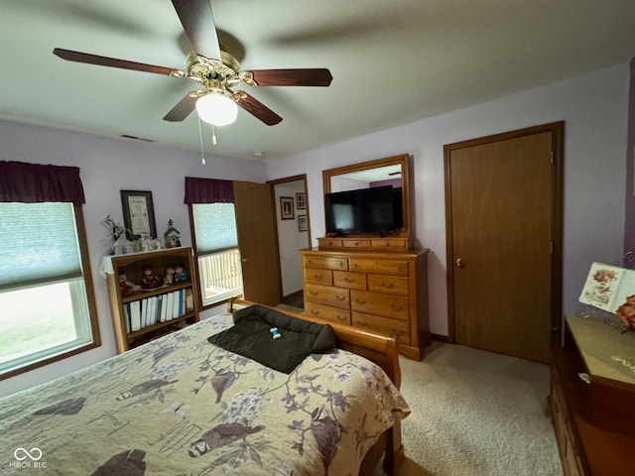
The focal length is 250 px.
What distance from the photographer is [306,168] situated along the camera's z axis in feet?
11.7

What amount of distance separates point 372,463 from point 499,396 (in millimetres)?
1251

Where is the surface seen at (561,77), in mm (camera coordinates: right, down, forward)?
(1822, -1199, 1874)

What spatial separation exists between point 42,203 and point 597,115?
14.8 ft

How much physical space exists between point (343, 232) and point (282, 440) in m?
2.37

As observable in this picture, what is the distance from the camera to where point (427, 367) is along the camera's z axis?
2.24m

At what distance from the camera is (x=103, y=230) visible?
8.19 ft

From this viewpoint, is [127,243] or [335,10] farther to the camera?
[127,243]

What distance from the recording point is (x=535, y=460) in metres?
1.36

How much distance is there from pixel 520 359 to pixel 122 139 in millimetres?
4426

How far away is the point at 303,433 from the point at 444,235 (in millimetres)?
2266

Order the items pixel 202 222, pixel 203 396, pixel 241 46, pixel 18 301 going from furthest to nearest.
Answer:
1. pixel 202 222
2. pixel 18 301
3. pixel 241 46
4. pixel 203 396

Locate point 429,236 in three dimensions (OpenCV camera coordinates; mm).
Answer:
(1181, -16, 2650)

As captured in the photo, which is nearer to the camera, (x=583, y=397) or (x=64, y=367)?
(x=583, y=397)

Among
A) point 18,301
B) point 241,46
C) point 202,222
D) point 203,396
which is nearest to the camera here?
point 203,396

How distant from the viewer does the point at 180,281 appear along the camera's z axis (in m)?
2.86

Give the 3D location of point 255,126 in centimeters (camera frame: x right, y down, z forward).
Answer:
(-61, -110, 247)

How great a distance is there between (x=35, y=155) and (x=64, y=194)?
377mm

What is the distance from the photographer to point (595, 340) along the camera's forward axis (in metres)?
1.17

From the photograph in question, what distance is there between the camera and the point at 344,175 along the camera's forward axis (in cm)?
311

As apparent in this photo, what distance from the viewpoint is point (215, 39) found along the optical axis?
3.34ft

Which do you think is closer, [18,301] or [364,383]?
[364,383]

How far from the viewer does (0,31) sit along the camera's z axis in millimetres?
1136
